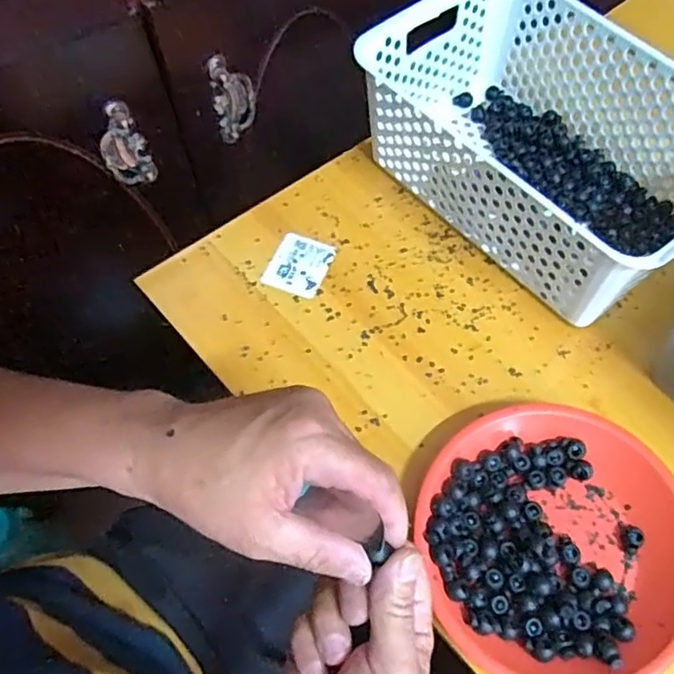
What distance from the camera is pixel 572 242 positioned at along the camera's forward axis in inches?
16.80

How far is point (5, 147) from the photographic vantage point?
507 millimetres

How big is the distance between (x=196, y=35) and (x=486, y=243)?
311 mm

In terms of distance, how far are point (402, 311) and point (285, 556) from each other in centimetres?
27.9

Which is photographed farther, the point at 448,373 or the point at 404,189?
the point at 404,189

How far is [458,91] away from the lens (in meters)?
0.631

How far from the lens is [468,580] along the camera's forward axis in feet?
1.239

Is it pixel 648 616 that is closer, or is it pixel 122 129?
pixel 648 616

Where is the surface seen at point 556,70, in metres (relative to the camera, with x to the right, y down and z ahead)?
(0.215, -0.259, 0.583)

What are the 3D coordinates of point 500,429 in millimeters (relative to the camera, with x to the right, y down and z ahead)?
(123, 70, 431)

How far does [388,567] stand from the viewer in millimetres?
283

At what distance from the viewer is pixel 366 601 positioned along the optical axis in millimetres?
283

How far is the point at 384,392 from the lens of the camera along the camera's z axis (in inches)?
18.53

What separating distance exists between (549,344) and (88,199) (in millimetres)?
432

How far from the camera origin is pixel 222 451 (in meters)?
0.270

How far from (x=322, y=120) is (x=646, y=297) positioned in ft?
1.268

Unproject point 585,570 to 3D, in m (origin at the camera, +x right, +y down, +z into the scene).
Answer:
(0.174, 0.163, 0.388)

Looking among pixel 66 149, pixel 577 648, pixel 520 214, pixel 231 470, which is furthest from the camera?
pixel 66 149

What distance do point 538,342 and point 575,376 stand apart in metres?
0.042

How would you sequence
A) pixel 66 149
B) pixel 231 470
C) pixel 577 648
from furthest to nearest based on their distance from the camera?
pixel 66 149 → pixel 577 648 → pixel 231 470

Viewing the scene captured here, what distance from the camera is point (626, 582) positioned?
388 mm

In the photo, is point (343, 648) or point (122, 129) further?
point (122, 129)

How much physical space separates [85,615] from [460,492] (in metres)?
0.277
